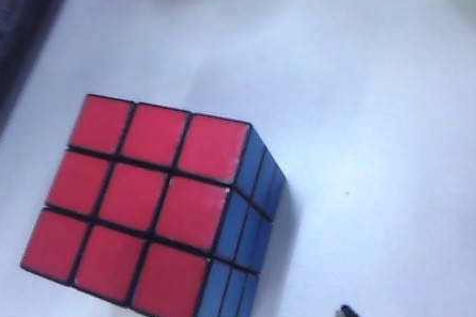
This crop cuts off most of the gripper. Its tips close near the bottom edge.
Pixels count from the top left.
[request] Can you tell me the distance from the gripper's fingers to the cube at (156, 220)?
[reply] ~0.039 m
